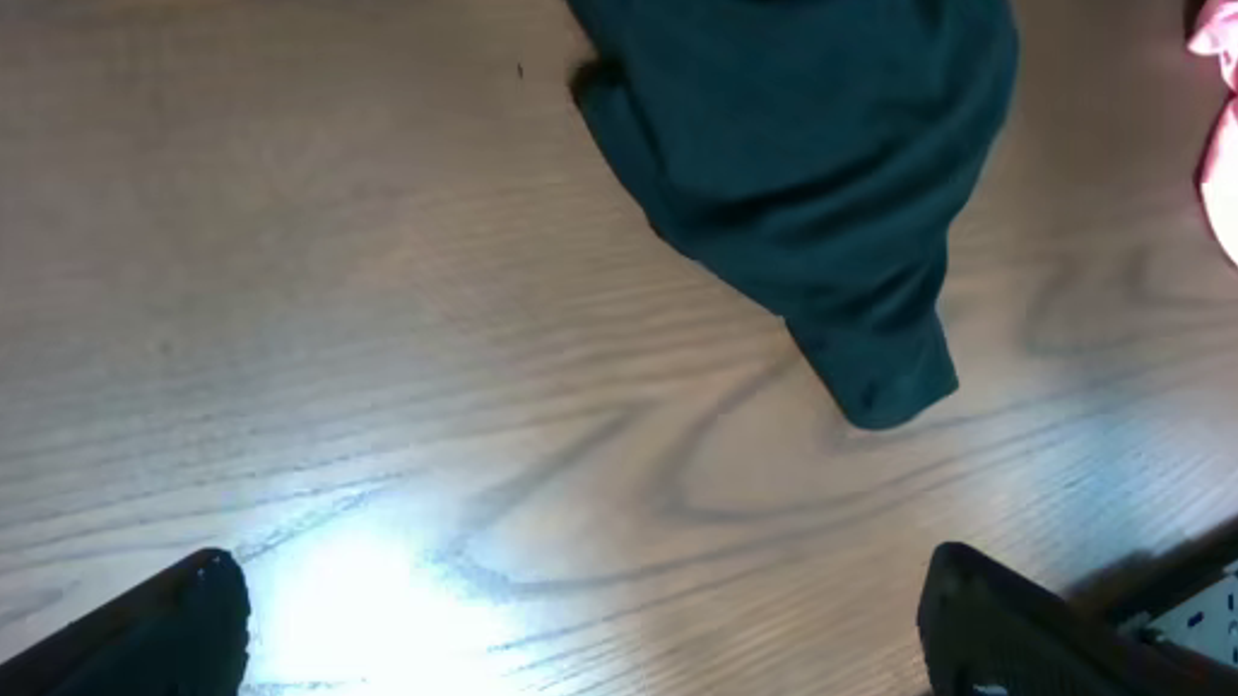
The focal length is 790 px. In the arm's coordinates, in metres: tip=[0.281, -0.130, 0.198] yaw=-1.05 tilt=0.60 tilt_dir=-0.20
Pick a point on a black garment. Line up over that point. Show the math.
Black garment: at (796, 87)
Going straight down, the gripper lands at: (333, 389)
Gap right in the picture ≈ 0.175 m
Gap up in the picture ≈ 0.120 m
Picture right, in the arm's axes = (cos(yaw), sin(yaw)) = (cos(-1.05), sin(-1.05)) = (0.498, -0.867)
Picture up, in the arm's axes = (-sin(yaw), cos(yaw)) = (0.867, 0.498)
Move = gap right * picture right + gap up * picture up = 0.175 * (0.498, -0.867) + 0.120 * (0.867, 0.498) = (0.191, -0.092) m
Goal = tip + move = (0.281, -0.130) + (0.191, -0.092) = (0.472, -0.222) m
Length of the move = sqrt(0.191^2 + (-0.092)^2) = 0.212 m
Lined up before moving (within 0.02 m)? 0.212 >= 0.02, so no
